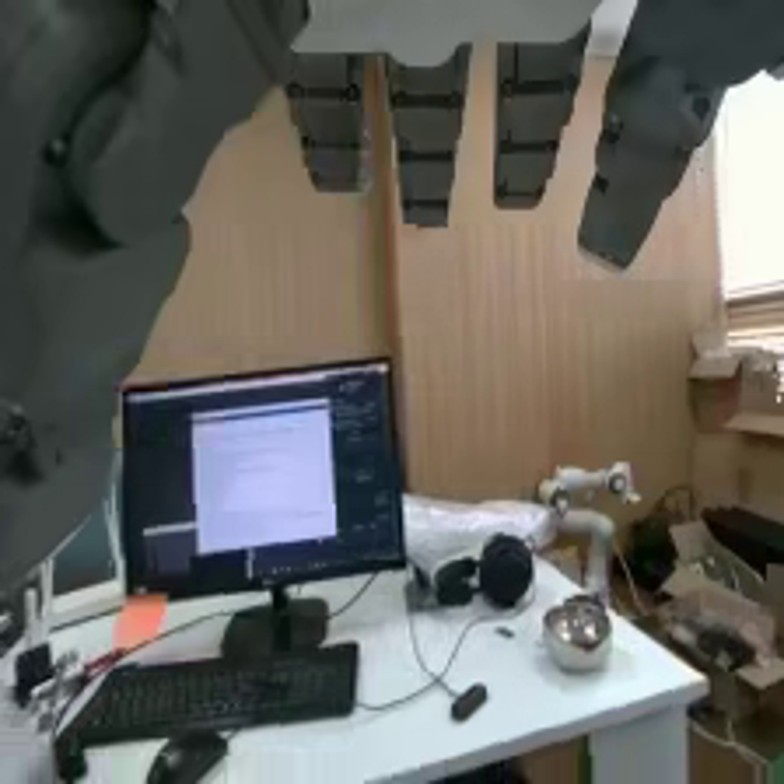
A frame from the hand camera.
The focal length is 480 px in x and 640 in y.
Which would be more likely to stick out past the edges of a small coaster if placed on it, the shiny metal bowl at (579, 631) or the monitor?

The monitor

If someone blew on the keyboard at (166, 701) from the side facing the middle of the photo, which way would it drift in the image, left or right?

Left

